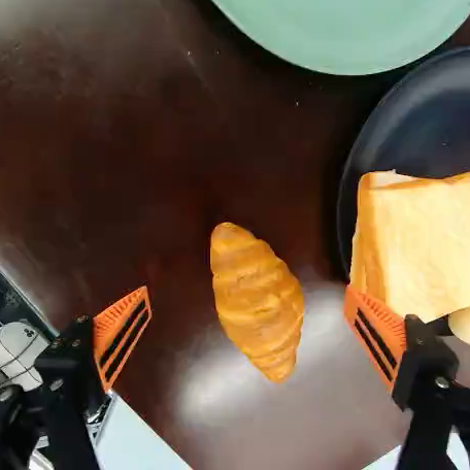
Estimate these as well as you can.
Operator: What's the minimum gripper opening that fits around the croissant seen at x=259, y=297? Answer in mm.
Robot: 64 mm
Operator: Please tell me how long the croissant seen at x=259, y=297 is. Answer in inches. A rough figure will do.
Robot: 5 in
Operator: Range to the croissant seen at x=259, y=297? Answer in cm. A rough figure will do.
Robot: 17 cm
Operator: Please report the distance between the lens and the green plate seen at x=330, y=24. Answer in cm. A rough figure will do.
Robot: 17 cm
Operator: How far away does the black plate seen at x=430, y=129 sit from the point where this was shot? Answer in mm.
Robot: 207 mm
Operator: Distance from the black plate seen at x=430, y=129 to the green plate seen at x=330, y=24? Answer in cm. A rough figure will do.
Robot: 12 cm
